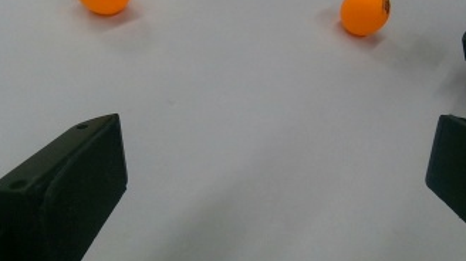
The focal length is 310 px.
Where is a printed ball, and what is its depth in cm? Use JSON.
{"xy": [365, 10], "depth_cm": 24.6}
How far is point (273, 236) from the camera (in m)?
0.153
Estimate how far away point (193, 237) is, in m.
0.147
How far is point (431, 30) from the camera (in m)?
0.298
